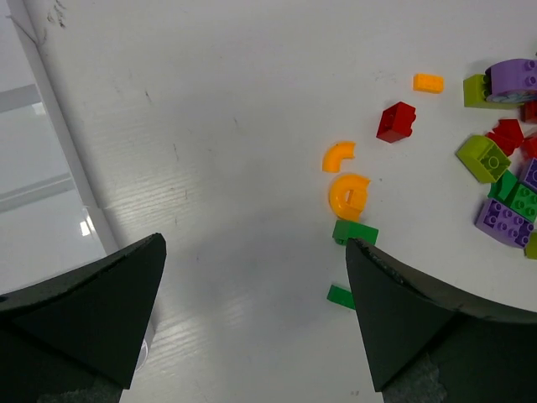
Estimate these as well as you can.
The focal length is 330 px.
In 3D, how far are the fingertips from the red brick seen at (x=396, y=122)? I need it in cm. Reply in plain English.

The separation between the fingertips and the red brick seen at (x=396, y=122) measures 24.1 centimeters.

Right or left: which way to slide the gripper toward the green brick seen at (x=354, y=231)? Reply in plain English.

To grasp the green brick seen at (x=354, y=231), the jaws have to slide right.

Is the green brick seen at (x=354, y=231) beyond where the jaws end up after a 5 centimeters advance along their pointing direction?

Yep.

